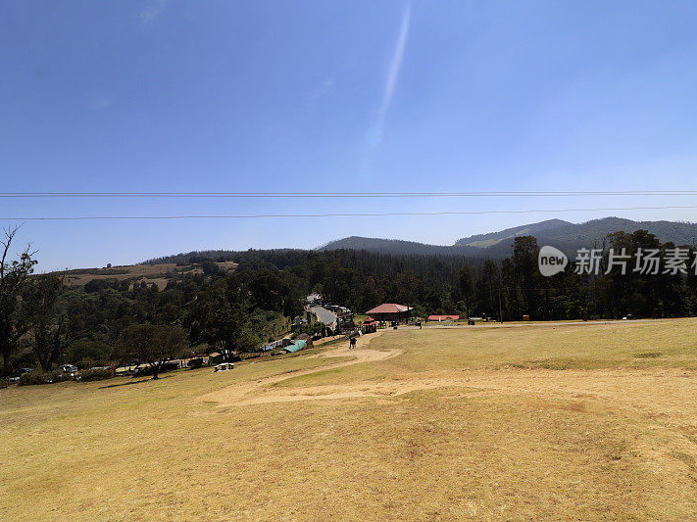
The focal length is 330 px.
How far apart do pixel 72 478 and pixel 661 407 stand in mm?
19958

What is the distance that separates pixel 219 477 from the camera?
32.5 ft

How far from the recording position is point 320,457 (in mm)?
10492

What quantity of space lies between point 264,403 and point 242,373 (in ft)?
48.6

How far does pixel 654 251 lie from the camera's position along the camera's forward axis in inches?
2150

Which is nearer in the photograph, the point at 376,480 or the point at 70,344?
the point at 376,480

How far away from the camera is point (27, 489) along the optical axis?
34.0 ft

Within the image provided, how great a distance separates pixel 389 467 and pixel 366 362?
20.3 metres

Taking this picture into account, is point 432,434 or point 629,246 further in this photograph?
point 629,246

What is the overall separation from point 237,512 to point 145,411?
1475cm

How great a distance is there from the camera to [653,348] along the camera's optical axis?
19.6 metres

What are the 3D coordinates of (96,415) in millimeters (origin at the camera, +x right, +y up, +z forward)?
(-14270, -8875, 19532)

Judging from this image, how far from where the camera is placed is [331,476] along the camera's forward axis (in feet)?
30.2

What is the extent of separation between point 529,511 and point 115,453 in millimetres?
14190

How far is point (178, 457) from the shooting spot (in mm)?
11817

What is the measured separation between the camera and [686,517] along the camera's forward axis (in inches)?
235

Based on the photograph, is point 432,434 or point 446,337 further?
point 446,337

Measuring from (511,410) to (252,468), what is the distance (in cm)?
963

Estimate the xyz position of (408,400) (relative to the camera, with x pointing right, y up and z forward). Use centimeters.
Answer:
(295, -679, 1587)

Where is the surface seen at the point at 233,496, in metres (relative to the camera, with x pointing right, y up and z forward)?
(-2.94, -6.12, 8.71)

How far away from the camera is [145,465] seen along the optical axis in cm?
1140

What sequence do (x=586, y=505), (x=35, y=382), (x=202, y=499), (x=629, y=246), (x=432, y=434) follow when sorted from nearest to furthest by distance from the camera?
(x=586, y=505) < (x=202, y=499) < (x=432, y=434) < (x=35, y=382) < (x=629, y=246)

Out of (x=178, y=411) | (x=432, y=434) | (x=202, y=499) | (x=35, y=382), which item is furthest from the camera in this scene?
(x=35, y=382)
